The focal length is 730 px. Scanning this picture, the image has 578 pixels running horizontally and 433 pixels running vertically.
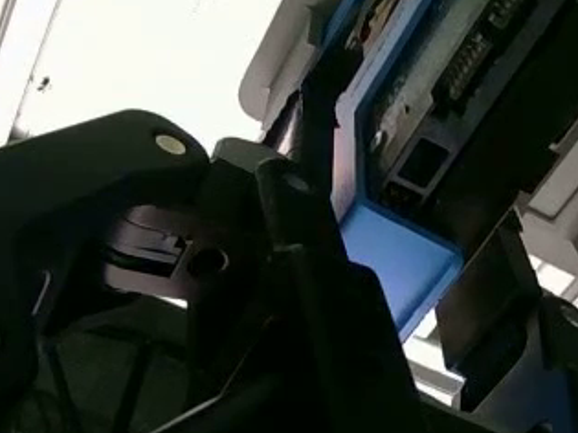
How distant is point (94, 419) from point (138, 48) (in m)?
1.161

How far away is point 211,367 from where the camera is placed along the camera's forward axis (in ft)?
0.327

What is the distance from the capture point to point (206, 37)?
272mm

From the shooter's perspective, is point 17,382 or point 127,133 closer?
point 17,382

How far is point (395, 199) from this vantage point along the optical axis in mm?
120

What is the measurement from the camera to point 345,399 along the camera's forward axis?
74 millimetres

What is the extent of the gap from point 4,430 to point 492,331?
0.082 meters

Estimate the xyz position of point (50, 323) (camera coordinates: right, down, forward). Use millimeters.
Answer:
(-31, 14, 97)

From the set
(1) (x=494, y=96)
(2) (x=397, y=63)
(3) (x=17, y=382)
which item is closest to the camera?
(3) (x=17, y=382)

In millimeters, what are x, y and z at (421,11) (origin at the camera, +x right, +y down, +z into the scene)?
(25, -39, 138)

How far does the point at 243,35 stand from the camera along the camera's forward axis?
271 mm

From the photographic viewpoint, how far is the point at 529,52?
0.107 m

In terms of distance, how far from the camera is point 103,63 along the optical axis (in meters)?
0.280

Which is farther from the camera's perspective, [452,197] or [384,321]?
[452,197]

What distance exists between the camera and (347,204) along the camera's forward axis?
0.387 ft

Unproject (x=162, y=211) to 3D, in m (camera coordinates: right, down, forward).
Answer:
(-0.017, -0.001, 0.102)

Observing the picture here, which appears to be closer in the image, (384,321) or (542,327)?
(384,321)

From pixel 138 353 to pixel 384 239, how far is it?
128.9cm

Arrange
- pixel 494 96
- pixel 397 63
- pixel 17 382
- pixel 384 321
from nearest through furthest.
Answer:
1. pixel 17 382
2. pixel 384 321
3. pixel 494 96
4. pixel 397 63

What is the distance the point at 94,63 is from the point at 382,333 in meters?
0.224

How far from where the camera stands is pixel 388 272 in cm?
12.0

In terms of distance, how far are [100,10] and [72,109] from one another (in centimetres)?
4.2
